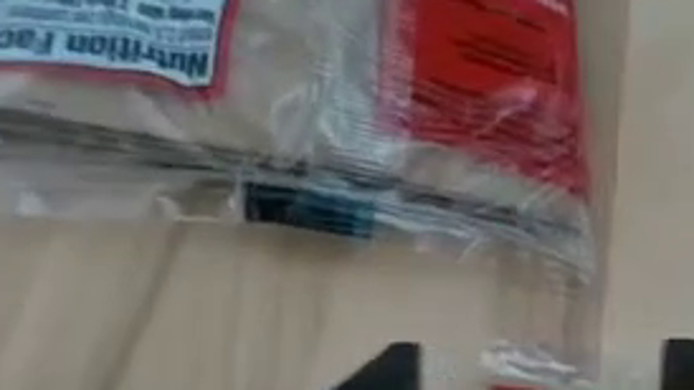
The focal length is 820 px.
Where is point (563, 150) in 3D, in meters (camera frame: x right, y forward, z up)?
(0.039, 0.144, 0.008)

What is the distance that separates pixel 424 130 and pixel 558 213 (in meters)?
0.028

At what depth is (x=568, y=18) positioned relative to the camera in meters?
0.163

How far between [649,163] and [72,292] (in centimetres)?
10.7

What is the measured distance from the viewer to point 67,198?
0.125 meters

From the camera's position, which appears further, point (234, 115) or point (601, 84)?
point (601, 84)

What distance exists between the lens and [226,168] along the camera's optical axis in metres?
0.127

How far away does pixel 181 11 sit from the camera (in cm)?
13.5

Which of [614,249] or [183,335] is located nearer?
[183,335]

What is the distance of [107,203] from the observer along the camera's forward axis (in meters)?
0.126

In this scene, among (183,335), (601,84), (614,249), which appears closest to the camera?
(183,335)

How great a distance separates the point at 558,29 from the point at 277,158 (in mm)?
67

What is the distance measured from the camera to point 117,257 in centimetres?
12.4

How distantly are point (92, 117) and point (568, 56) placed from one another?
8.7 cm

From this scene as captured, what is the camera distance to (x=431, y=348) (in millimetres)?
126

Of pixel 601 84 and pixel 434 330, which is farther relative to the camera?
pixel 601 84

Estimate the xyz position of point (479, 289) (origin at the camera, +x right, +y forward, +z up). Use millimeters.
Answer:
(22, 133, -16)

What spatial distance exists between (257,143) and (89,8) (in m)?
0.033

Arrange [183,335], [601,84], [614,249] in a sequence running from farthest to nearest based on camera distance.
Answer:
[601,84] → [614,249] → [183,335]

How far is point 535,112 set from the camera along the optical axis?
14.6cm

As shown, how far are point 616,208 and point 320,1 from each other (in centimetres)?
6.5

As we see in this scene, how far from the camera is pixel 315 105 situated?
132 millimetres

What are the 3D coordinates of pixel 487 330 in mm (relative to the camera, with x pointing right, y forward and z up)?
(23, 130, -22)
